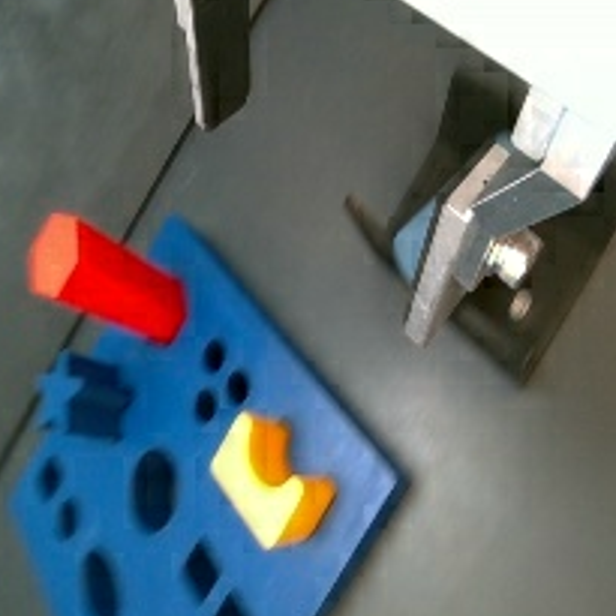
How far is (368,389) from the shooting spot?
0.334m

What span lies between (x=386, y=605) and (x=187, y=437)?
15.4 cm

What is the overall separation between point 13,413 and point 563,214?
1.603 ft

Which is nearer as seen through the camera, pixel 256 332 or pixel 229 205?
pixel 256 332

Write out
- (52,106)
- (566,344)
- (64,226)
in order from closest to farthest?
(64,226)
(566,344)
(52,106)

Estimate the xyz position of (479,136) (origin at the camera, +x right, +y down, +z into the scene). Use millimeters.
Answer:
(114, -86, 317)

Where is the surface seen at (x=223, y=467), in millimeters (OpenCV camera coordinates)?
(-45, 64, 252)

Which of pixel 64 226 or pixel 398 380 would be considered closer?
pixel 64 226

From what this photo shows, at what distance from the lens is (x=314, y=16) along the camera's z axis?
41.2 cm

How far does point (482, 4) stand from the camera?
0.072 m

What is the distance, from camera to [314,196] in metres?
0.379

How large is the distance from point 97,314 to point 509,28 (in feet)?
0.881

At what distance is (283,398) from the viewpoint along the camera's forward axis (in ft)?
0.992

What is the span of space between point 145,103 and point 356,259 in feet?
0.745

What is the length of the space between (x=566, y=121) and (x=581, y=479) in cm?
24.1

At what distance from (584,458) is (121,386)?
308mm

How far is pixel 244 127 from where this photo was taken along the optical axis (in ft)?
1.373

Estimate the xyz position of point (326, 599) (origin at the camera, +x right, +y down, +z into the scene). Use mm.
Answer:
(10, 126, 273)

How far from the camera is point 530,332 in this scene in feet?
0.969

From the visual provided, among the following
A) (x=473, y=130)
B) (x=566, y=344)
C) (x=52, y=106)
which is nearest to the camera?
(x=566, y=344)

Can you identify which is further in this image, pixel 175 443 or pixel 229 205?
pixel 229 205

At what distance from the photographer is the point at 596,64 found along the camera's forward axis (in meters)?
0.064

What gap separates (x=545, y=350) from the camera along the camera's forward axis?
295mm
